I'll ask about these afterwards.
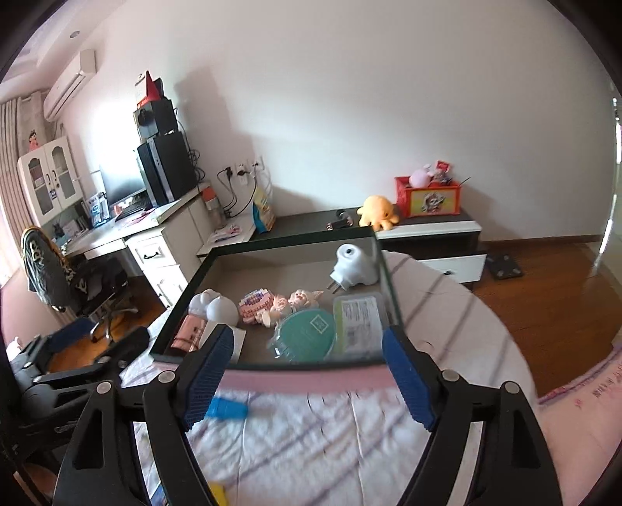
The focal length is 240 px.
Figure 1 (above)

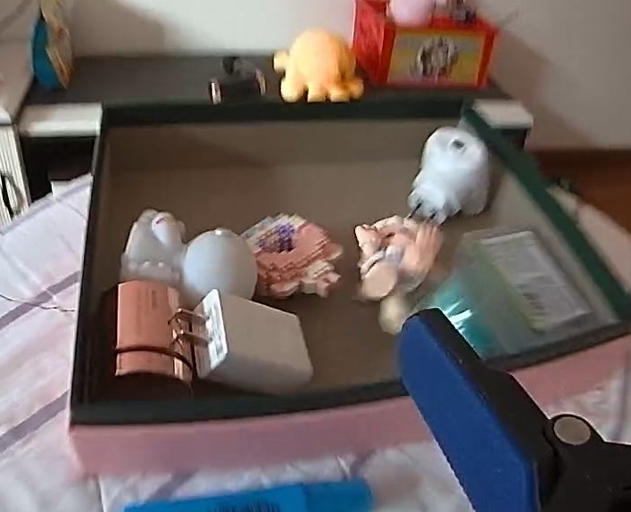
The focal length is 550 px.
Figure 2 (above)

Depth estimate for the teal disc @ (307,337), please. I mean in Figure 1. 230 mm, roughly.
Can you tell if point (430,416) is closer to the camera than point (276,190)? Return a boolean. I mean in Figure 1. true
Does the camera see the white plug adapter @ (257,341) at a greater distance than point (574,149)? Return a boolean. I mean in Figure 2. false
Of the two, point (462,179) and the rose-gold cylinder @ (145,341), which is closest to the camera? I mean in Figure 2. It's the rose-gold cylinder @ (145,341).
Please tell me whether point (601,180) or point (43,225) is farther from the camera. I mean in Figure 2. That would be point (601,180).
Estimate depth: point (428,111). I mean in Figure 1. Maybe 973 mm.
